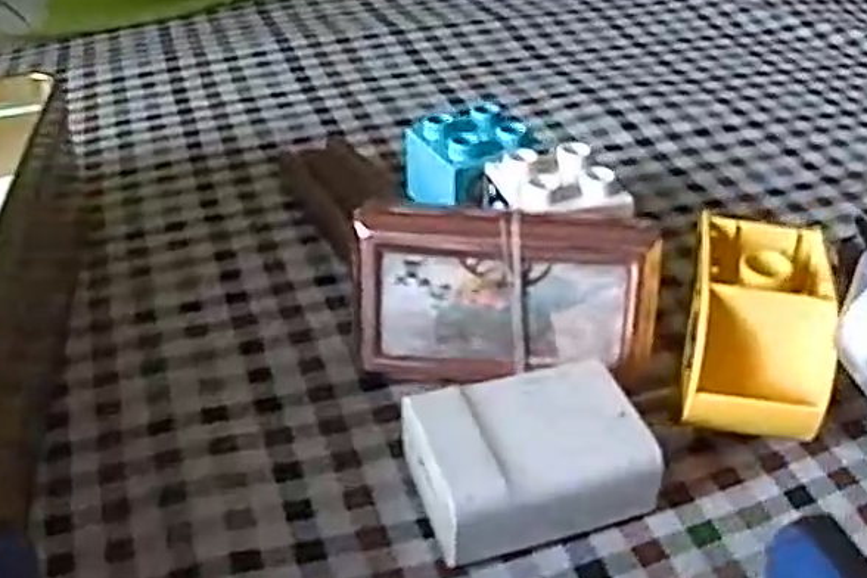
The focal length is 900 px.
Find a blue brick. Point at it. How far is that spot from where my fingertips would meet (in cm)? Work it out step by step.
Where the fingertips would meet: at (396, 504), depth ≈ 13.1 cm
Blue brick: at (456, 145), depth ≈ 25.0 cm
Forward = object depth − fingertip depth = 25.0 − 13.1 = 11.9 cm
Right of the fingertips ≈ 1.6 cm
Down from the fingertips ≈ -6.9 cm
Straight-line distance = √(forward² + right² + down²) = √(11.9² + 1.6² + (-6.9)²) = 13.8 cm
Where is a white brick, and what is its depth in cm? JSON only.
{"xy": [556, 177], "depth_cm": 23.6}
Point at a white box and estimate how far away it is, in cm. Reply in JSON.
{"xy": [528, 460], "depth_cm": 17.8}
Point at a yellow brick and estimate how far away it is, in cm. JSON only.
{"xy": [764, 345], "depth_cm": 18.5}
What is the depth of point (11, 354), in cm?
19.9
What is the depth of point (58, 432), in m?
0.217
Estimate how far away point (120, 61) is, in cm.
43.1
